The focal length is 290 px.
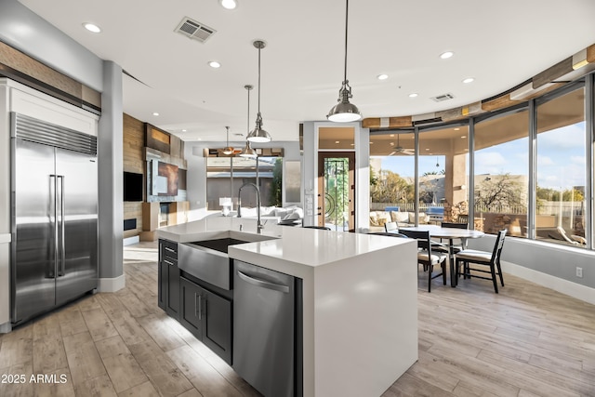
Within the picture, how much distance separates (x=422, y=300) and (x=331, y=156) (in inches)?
154

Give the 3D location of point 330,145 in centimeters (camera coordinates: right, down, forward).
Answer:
(76, -122, 670)

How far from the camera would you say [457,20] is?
9.03ft

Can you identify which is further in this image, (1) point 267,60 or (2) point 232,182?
(2) point 232,182

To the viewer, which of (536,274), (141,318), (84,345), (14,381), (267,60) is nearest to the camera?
(14,381)

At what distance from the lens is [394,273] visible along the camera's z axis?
1917mm

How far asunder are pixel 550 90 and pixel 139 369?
5911mm

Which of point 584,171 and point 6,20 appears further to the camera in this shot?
point 584,171

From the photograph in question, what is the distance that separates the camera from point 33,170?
2.79 metres

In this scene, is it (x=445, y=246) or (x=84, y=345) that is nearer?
(x=84, y=345)

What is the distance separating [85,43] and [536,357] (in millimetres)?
5275

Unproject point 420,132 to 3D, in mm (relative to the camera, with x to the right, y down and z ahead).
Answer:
(2776, -1488, 6562)

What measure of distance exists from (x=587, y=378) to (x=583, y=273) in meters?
2.23

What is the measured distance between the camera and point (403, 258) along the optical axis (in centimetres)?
201

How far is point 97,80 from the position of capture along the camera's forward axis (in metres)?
3.60

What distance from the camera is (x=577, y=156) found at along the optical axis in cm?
391

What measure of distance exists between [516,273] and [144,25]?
240 inches

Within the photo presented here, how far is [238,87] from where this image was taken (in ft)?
14.9

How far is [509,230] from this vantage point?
512cm

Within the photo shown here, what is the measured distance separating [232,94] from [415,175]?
4.27 meters

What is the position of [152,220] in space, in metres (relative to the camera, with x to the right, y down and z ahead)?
(-4.00, 0.62, 8.05)

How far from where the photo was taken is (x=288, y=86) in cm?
448

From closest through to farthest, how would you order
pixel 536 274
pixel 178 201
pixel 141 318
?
pixel 141 318 < pixel 536 274 < pixel 178 201
